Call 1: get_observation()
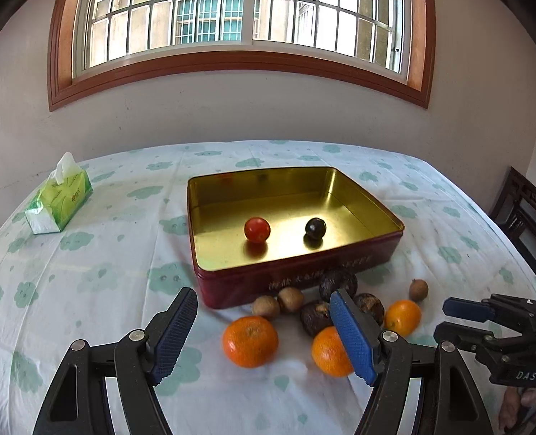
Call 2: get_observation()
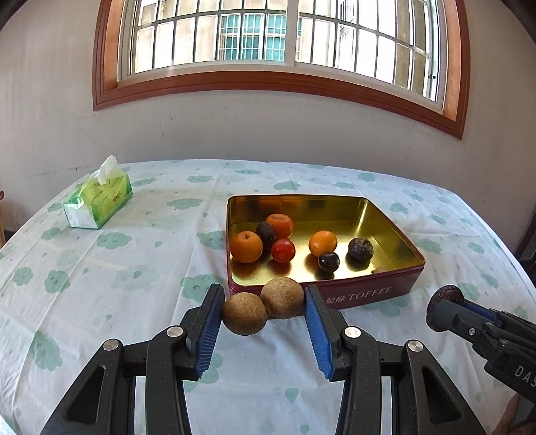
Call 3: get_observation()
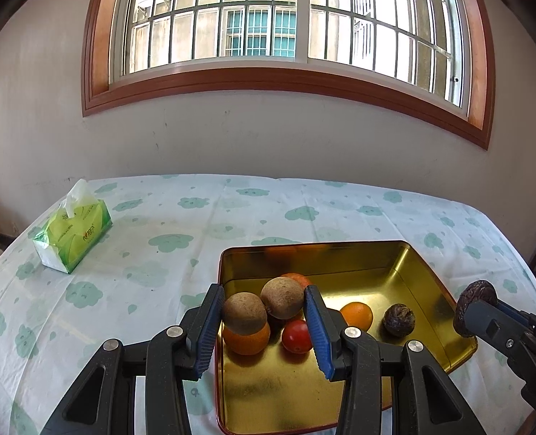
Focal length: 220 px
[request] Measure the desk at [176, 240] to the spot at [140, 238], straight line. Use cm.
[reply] 6.5 centimeters
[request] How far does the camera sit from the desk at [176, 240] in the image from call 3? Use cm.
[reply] 30.7 centimeters
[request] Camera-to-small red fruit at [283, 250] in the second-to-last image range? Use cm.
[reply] 26.6 centimeters
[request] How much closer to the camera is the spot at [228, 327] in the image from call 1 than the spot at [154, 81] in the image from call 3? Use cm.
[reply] 35.8 centimeters
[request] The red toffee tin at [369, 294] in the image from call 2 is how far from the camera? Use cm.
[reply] 21.4 centimeters
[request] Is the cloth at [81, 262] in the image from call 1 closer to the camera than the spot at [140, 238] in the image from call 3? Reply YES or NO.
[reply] YES
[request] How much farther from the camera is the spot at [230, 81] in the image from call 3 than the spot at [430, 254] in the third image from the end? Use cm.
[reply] 25.5 centimeters
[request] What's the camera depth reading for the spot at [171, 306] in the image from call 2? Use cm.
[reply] 20.6 centimeters
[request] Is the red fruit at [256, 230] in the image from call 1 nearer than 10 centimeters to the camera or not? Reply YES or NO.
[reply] NO
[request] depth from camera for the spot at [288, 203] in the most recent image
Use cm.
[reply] 42.2 centimeters
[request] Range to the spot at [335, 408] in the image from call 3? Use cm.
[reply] 12.4 centimeters
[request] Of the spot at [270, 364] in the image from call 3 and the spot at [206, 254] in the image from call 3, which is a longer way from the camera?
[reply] the spot at [206, 254] in the image from call 3
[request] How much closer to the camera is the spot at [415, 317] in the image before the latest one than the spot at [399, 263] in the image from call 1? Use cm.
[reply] 4.3 centimeters
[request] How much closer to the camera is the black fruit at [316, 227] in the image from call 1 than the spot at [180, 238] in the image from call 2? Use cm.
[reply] 4.4 centimeters
